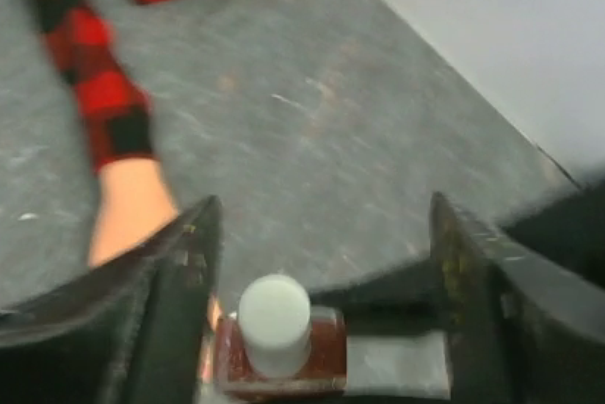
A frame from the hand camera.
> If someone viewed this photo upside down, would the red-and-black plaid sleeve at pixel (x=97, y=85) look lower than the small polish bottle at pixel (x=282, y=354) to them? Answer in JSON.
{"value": "yes"}
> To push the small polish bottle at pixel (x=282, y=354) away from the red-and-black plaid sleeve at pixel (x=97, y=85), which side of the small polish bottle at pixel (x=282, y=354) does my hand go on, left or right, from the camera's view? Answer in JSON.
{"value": "left"}
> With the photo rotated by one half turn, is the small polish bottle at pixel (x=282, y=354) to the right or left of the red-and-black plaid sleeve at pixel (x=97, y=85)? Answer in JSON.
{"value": "left"}
